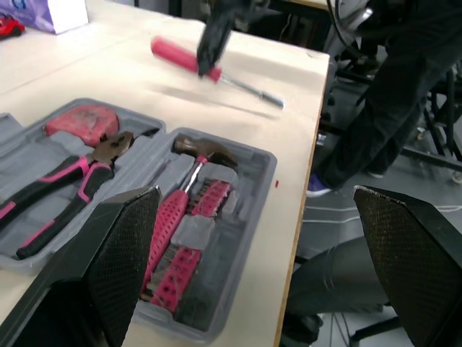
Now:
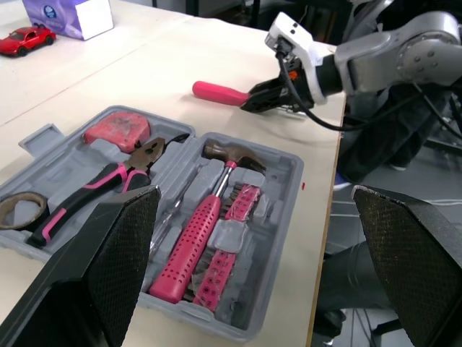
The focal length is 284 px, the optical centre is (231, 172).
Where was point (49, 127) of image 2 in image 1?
[4, 116]
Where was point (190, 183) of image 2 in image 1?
[157, 178]
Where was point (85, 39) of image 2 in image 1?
[57, 33]
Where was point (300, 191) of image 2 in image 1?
[273, 188]
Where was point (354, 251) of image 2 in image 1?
[330, 254]
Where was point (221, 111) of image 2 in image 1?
[195, 107]
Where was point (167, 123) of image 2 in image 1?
[137, 117]
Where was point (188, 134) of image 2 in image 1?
[157, 129]
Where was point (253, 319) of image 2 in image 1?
[216, 319]
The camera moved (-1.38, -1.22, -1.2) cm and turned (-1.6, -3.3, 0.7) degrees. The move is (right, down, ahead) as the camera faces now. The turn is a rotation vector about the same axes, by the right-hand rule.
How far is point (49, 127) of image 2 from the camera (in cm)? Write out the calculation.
Match in image 1: (4, 116)
Lens distortion: small
Corrected for the turn = (4, 116) rotated by (1.6, 3.3, -0.7) degrees = (28, 113)
Shift in x = 28 − 49 = -21 px
Pixels from centre = 28 − 231 = -203 px
Depth = (focal length × move right − pixels from centre × move ahead) / shift = (284 × (-1.38) − (-203) × (-1.2)) / (-21) = (-391.92 − 243.6) / (-21) = -635.52 / (-21) = 30.3 cm
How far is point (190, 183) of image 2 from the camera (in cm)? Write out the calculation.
Match in image 1: (157, 178)
Lens distortion: small
Corrected for the turn = (157, 178) rotated by (1.6, 3.3, -0.7) degrees = (174, 171)
Shift in x = 174 − 190 = -16 px
Pixels from centre = 174 − 231 = -57 px
Depth = (focal length × move right − pixels from centre × move ahead) / shift = (284 × (-1.38) − (-57) × (-1.2)) / (-16) = (-391.92 − 68.4) / (-16) = -460.32 / (-16) = 28.8 cm
